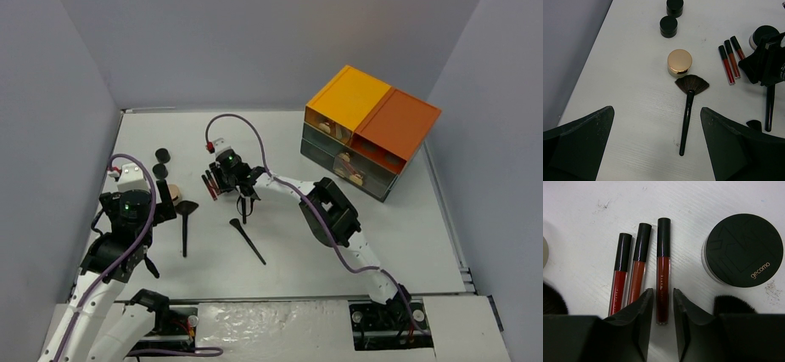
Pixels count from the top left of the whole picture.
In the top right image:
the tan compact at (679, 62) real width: 5.4 cm
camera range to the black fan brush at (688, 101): 34.0 cm
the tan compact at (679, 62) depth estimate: 32.5 cm
